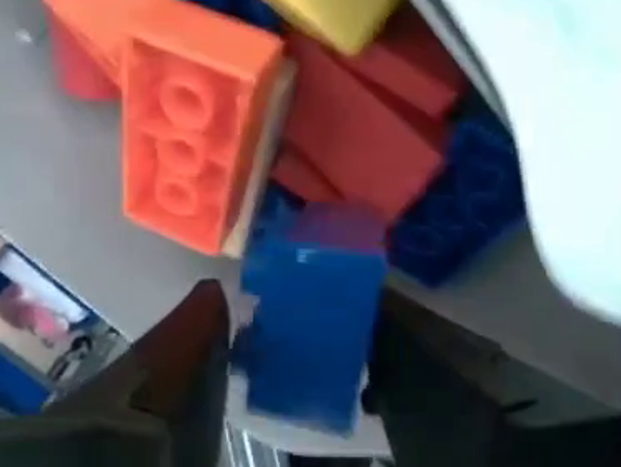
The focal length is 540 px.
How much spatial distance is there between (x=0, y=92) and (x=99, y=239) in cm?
5.6

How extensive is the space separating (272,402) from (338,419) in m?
0.012

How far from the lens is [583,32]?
0.119m

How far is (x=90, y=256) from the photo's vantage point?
0.175m

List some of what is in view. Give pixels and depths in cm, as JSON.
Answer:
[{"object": "blue block", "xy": [315, 324], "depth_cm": 9.6}, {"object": "orange block", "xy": [198, 125], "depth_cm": 12.5}]

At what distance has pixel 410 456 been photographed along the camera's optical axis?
3.39 inches

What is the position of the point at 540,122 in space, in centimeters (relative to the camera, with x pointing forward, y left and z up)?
(10.5, -4.2, 2.1)

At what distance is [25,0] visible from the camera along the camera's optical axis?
6.28 inches

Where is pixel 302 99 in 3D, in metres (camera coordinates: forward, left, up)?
(0.135, 0.002, 0.034)

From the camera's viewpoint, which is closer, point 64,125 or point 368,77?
point 368,77

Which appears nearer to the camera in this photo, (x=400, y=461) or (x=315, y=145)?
(x=400, y=461)

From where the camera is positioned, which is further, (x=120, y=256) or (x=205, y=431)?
(x=120, y=256)

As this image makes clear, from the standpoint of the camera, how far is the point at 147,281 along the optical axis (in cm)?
18.6

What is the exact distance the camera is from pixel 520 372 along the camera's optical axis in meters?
0.073

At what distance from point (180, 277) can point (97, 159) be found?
0.168 ft

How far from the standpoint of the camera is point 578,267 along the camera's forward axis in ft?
0.334

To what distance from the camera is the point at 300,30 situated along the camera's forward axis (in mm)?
122

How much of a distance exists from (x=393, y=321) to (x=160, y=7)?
3.35 inches
